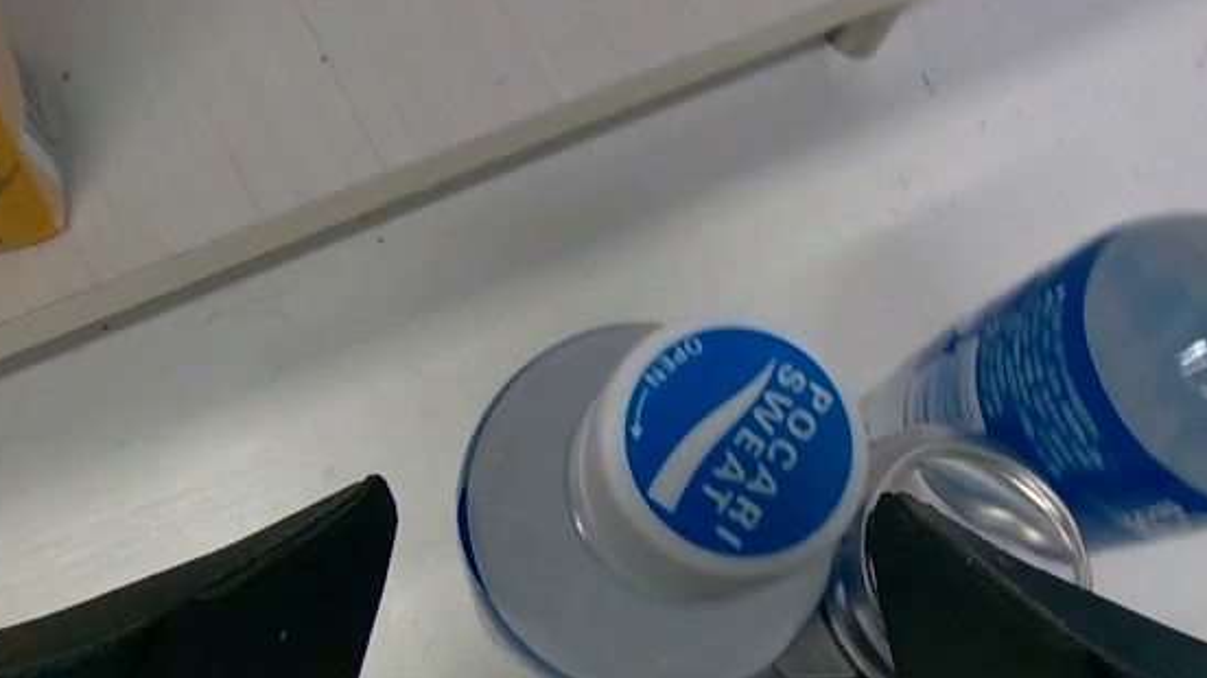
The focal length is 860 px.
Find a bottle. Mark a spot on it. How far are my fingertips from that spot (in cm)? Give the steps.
Where the fingertips would meet: pixel (629, 507), depth ≈ 14.9 cm
Bottle: pixel (1175, 372), depth ≈ 14.3 cm
Forward = object depth − fingertip depth = 14.3 − 14.9 = -0.6 cm
Right of the fingertips ≈ 9.2 cm
Down from the fingertips ≈ -2.3 cm
Total distance = √(forward² + right² + down²) = √((-0.6)² + 9.2² + (-2.3)²) = 9.5 cm
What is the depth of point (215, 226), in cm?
22.6
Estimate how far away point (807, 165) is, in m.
0.342
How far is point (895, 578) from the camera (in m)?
0.136
